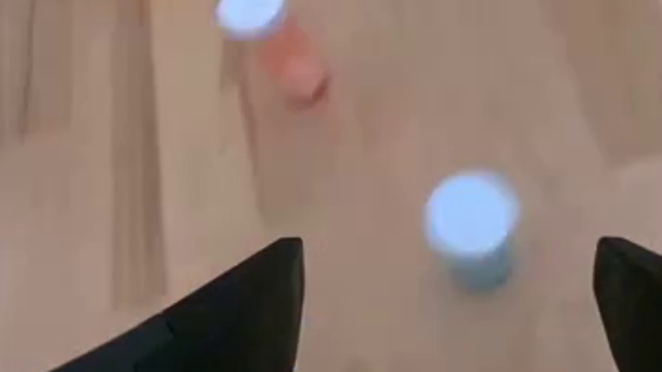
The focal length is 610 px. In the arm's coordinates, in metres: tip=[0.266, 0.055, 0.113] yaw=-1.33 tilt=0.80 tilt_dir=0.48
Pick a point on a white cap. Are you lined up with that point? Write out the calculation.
White cap: at (251, 6)
Where the gripper would land if it went straight down: (498, 341)
Error right in the image ≈ -0.079 m
Error up in the image ≈ 0.114 m
Image right, in the arm's axes = (cos(yaw), sin(yaw)) = (cos(-1.33), sin(-1.33)) = (0.238, -0.971)
Image up, in the arm's axes = (-sin(yaw), cos(yaw)) = (0.971, 0.238)
Move = error right × image right + error up × image up = -0.079 × (0.238, -0.971) + 0.114 × (0.971, 0.238) = (0.092, 0.104) m
Goal = tip + move = (0.266, 0.055) + (0.092, 0.104) = (0.358, 0.159) m
Length of the move = √(0.092² + 0.104²) = 0.139 m
Lined up (within 0.02 m)? 0.139 ≥ 0.02, so no
